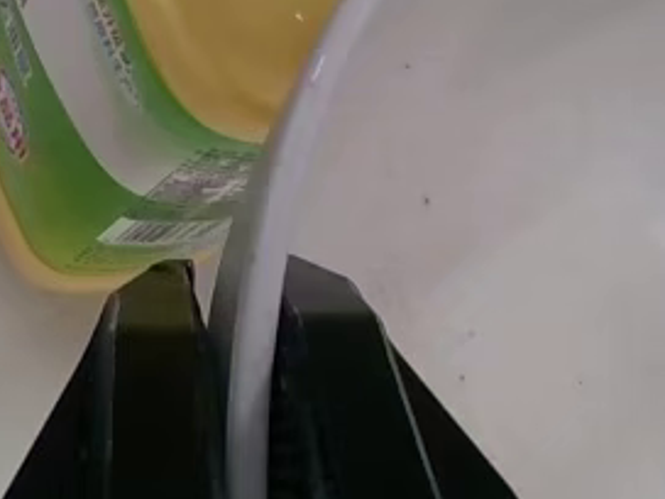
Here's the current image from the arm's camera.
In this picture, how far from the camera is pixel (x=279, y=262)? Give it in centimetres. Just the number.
7.7
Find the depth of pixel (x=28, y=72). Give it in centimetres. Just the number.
21.7
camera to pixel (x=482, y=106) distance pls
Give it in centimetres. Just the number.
12.9
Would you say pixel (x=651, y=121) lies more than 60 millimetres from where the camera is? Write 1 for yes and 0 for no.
1
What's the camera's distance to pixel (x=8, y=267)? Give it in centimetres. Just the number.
26.3
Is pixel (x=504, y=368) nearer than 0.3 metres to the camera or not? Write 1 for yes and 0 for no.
1
